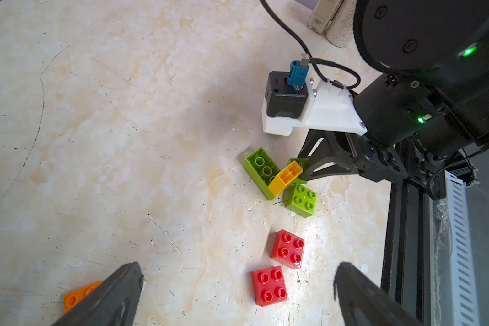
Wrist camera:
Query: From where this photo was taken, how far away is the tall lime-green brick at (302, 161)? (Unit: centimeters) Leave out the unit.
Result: 27.1
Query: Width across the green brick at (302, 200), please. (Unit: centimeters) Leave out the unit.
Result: 3.7
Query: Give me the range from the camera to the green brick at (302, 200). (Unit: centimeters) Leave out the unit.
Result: 27.8
